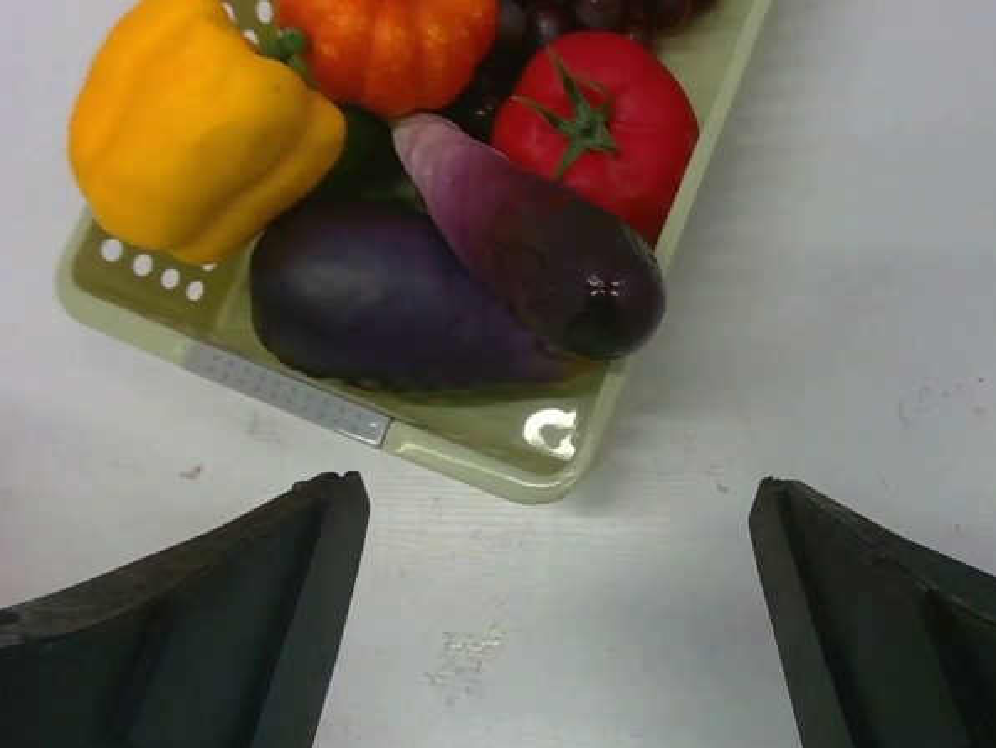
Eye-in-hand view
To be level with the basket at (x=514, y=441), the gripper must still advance 106 mm.
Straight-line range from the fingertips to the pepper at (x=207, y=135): 169 mm.
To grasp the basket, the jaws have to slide left.
